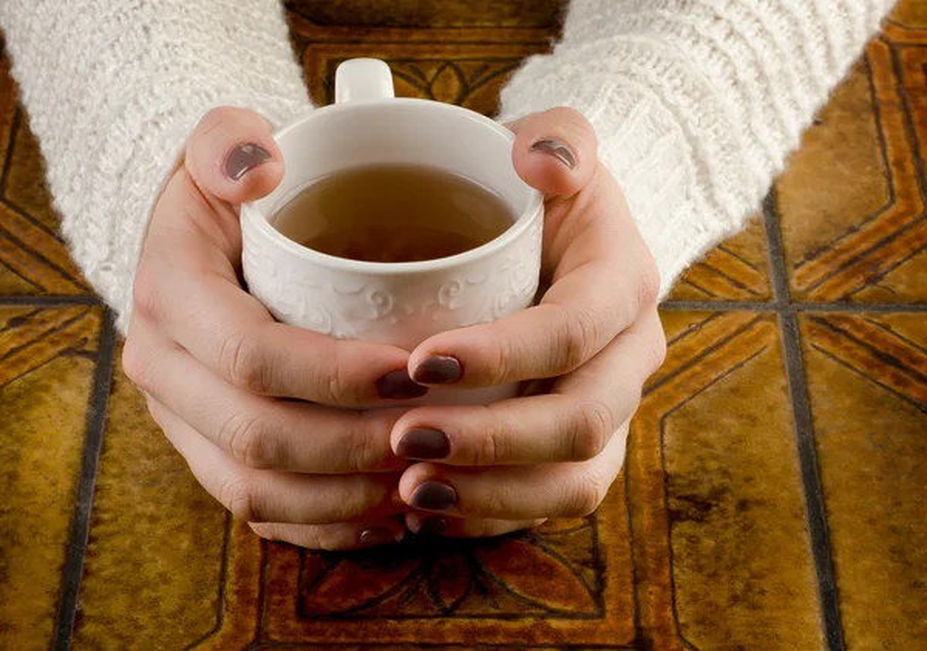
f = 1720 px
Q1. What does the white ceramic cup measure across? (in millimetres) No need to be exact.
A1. 83 mm.

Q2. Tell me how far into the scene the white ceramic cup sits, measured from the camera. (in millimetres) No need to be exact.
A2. 468 mm.

